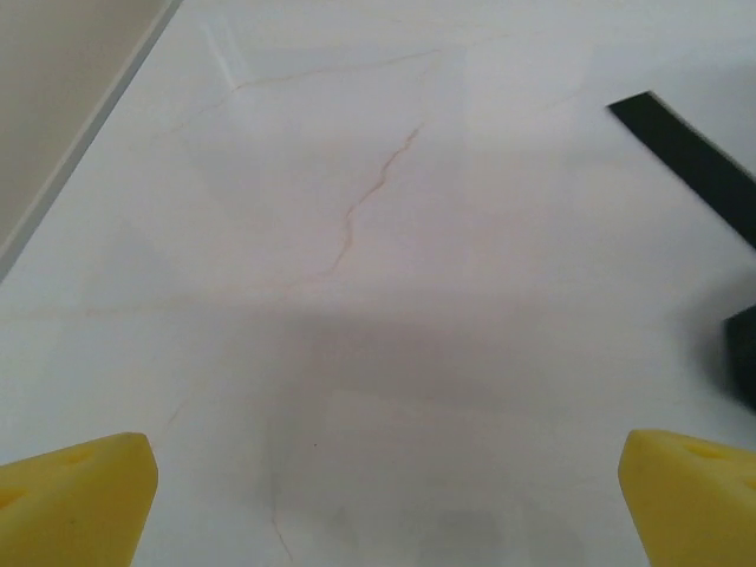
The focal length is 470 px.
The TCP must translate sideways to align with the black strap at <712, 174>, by 15.2 cm to the right.
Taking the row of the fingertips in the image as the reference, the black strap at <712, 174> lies above it.
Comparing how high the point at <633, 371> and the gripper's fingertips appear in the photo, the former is higher.
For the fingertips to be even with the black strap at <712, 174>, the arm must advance 14.8 cm.
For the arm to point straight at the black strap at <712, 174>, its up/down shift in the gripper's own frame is 2.1 cm up.
